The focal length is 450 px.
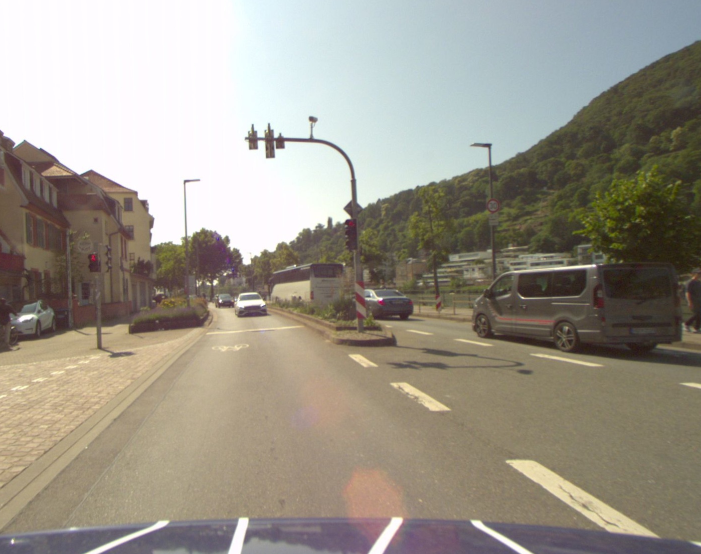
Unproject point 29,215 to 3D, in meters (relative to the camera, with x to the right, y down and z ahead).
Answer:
(-17.85, -3.52, 21.95)

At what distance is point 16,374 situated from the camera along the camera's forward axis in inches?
342

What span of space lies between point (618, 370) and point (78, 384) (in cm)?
1012

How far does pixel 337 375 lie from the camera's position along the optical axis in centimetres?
832

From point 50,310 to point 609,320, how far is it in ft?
68.7

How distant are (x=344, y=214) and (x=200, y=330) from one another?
9.98 metres

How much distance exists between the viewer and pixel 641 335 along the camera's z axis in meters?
10.3

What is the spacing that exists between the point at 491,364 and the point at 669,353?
12.0 ft

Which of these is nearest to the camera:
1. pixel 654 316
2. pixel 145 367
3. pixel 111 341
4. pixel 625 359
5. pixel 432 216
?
pixel 145 367

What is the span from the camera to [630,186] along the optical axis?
56.7 feet

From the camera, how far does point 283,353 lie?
11058mm

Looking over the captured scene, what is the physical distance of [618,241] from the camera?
16827mm

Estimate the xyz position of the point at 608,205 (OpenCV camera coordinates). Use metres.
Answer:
(8.02, -2.31, 17.43)

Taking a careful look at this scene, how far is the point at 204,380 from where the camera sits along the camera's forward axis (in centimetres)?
807

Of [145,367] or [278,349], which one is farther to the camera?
[278,349]

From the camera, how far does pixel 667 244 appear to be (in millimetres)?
16179

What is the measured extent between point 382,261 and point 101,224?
74.7ft

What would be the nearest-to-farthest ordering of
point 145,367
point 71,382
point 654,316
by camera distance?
point 71,382 < point 145,367 < point 654,316

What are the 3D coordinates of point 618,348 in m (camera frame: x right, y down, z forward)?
(4.91, 1.41, 10.18)

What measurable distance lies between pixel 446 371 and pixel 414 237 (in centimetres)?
1982

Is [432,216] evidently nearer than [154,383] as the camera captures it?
No

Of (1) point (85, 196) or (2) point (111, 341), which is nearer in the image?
(2) point (111, 341)

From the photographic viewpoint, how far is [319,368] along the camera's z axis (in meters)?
9.06
